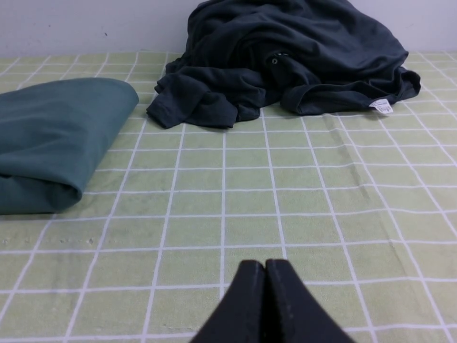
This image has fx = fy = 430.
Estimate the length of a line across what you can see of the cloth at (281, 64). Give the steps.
True span ≈ 31.1 cm
Edge pixels: (168, 64), (402, 64)
Span in the image = 402 − 168 = 234 px
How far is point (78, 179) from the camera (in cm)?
33.8
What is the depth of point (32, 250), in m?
0.320
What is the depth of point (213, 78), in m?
0.485
